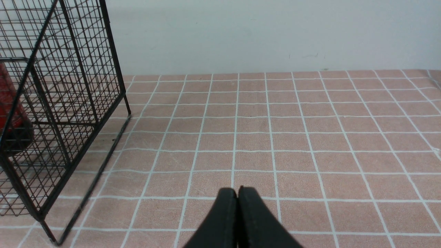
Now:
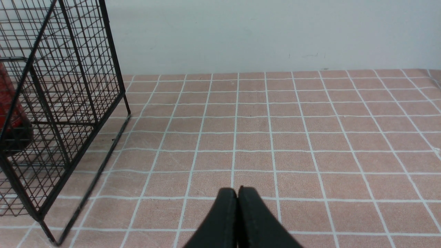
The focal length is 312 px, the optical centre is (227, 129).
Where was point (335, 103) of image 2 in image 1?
[335, 104]
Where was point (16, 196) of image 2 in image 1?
[16, 196]
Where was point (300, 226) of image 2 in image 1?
[300, 226]
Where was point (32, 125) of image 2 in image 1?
[33, 125]
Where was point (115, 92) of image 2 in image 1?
[115, 92]
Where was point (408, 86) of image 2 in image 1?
[407, 87]
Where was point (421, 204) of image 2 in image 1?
[421, 204]
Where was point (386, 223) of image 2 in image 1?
[385, 223]
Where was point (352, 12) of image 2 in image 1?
[352, 12]
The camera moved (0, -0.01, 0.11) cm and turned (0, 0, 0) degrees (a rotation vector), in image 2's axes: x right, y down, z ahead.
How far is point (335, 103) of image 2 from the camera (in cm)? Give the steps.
Match in image 1: (335, 104)
Lens distortion: small
With the camera's turn undone = (335, 104) rotated by (0, 0, 0) degrees = (335, 104)
Parallax in y = 104 - 103 = 1 px, too small to triangulate
Depth: about 51.1 cm
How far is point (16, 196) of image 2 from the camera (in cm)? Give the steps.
Match in image 1: (16, 196)
Lens distortion: small
With the camera's turn undone = (16, 196) rotated by (0, 0, 0) degrees = (16, 196)
Parallax in x = 16 - 16 = 0 px, too small to triangulate
Depth: about 36.6 cm
